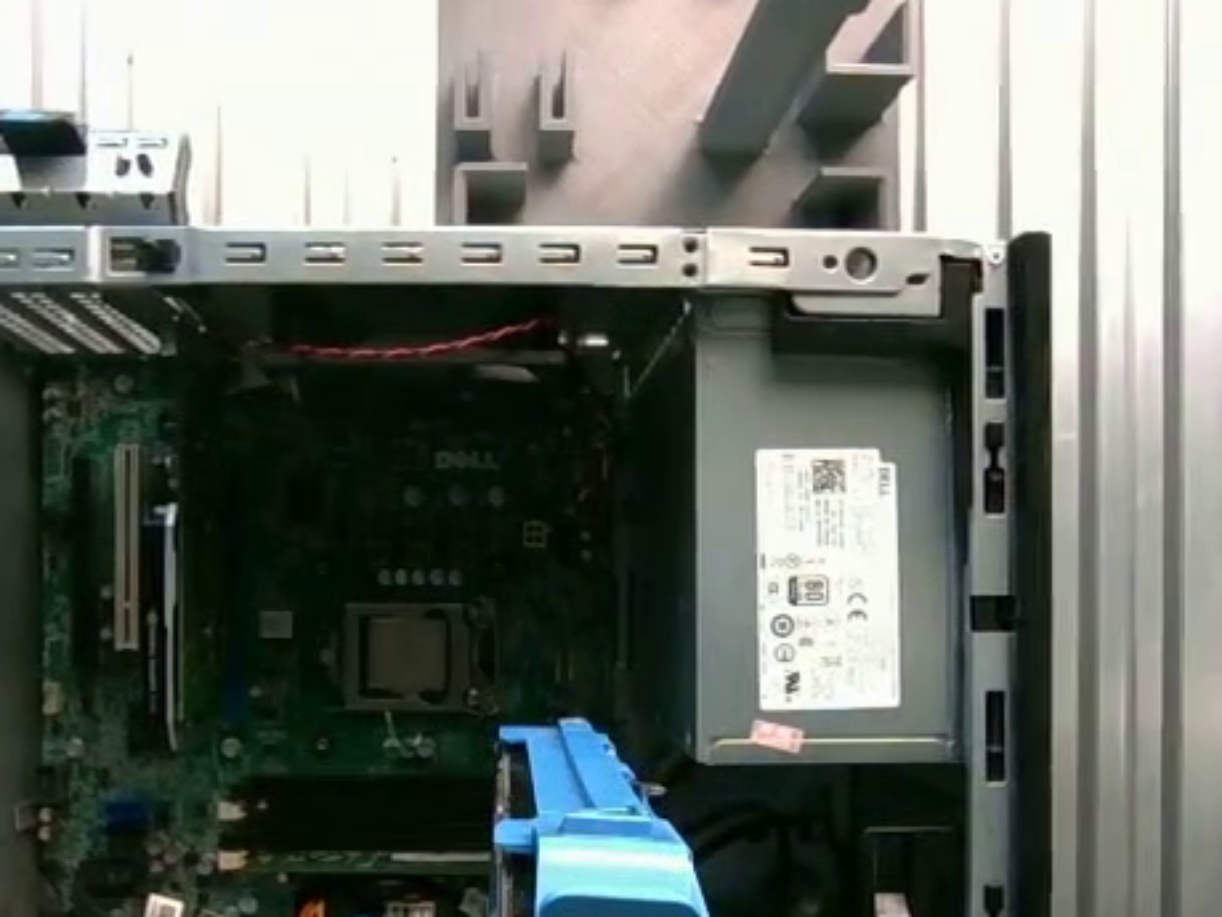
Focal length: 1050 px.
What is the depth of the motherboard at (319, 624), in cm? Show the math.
Real size ~ 24.2 cm
Edges: (44, 627), (615, 622)
Apparent size = sqrt((615 - 44)**2 + (627 - 622)**2) = 571 px
Distance = focal length * real size / apparent size = 1050 * 24.2 / 571 = 44.5 cm
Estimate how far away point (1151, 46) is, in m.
0.479
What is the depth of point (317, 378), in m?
0.349
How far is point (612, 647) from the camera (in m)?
0.454
